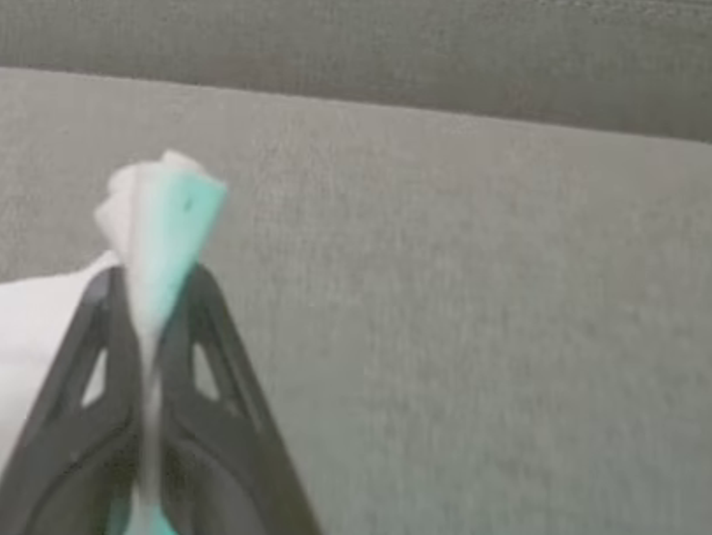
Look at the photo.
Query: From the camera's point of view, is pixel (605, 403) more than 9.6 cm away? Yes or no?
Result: Yes.
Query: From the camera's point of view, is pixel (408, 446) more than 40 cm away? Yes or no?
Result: No.
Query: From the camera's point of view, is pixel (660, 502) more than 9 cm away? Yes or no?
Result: Yes.
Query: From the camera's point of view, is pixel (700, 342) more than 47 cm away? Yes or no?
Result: No.
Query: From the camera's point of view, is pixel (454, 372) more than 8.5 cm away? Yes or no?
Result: Yes.
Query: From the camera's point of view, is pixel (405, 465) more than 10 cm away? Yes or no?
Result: Yes.
